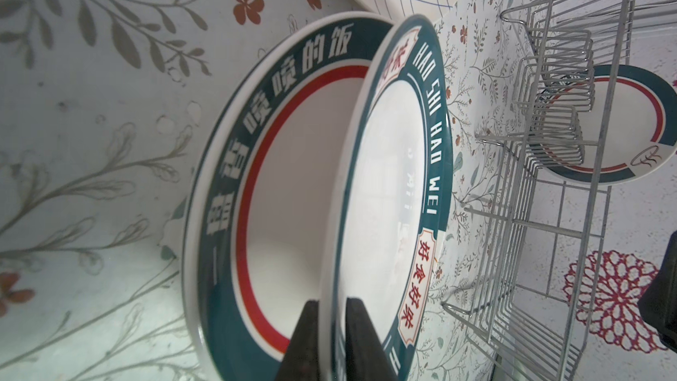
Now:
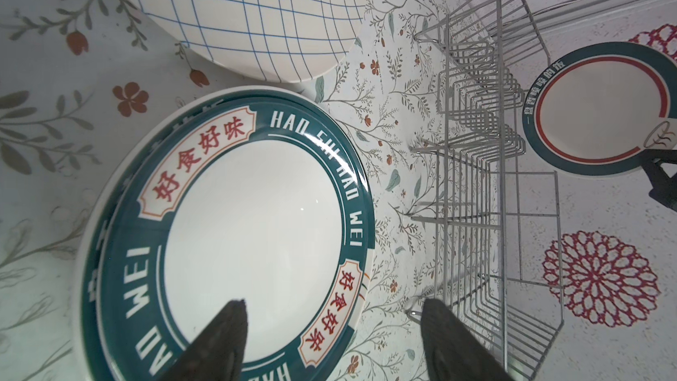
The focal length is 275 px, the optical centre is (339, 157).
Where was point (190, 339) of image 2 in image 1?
[278, 294]
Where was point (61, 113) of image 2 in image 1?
[177, 1]
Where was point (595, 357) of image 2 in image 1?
[602, 376]
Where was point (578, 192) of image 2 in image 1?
[619, 211]
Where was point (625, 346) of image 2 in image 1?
[637, 372]
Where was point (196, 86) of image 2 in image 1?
[309, 7]
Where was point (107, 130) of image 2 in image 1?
[221, 35]
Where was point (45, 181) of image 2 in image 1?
[154, 81]
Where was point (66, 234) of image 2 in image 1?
[168, 151]
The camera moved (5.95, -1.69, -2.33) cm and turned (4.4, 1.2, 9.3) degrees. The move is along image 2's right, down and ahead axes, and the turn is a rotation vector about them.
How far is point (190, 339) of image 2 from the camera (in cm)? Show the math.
Same point in image 1: (278, 294)
Lens distortion: small, but non-square pixels can throw off triangulation
Estimated depth: about 14.8 cm
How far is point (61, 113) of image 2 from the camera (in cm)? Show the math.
Same point in image 1: (177, 1)
Lens distortion: small, but non-square pixels can throw off triangulation
Estimated depth: about 12.7 cm
